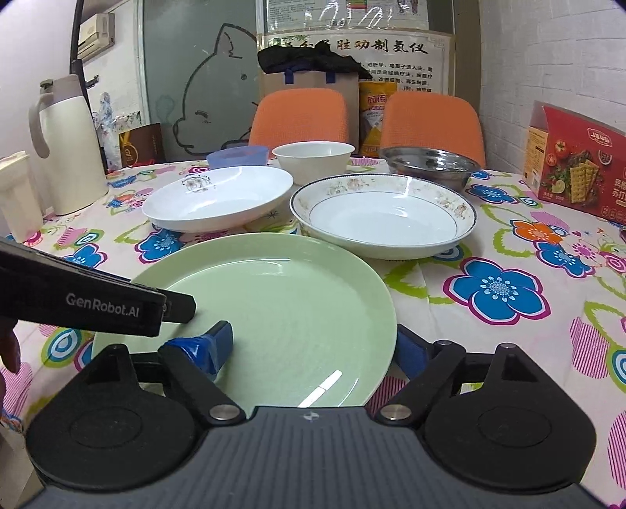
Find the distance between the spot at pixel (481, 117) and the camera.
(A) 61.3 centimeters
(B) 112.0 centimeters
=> (B)
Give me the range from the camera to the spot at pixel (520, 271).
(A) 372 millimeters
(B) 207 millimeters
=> (B)
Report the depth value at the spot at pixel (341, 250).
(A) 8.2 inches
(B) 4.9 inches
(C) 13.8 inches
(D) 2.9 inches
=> (A)
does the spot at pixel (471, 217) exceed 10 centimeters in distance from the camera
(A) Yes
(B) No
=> (A)
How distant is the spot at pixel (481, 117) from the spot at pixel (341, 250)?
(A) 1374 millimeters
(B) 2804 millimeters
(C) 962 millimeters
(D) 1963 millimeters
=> (A)
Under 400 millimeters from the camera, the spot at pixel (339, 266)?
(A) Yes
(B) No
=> (A)
